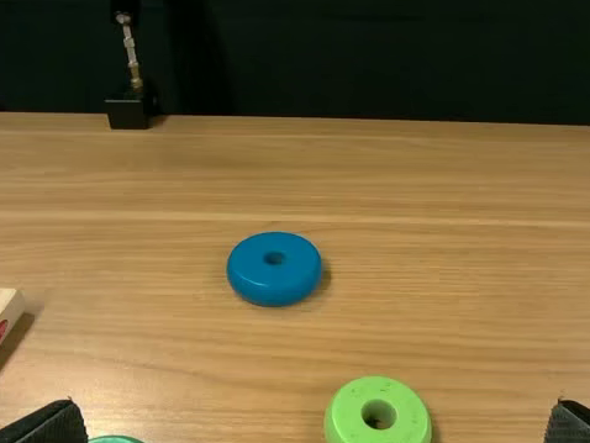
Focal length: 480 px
Q: So how far away from us is pixel (84, 194) in this picture? Give it in m. Round it. Answer in JSON.
A: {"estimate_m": 0.46}
Q: Work out how far pixel (431, 407) is from the camera's viewpoint. Give it in m. Round it. Answer in JSON.
A: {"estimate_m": 0.26}
Q: From this vantage point, how far off is pixel (117, 305)? Give it in m. Round it. Answer in JSON.
A: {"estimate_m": 0.33}
Q: Checking: how far is pixel (516, 230) from my camera right now? Give it in m. Round it. Answer in JSON.
A: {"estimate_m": 0.40}
Q: I'd like to know which is nearer the camera: pixel (356, 6) or pixel (212, 194). Answer in JSON.
A: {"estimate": "pixel (212, 194)"}
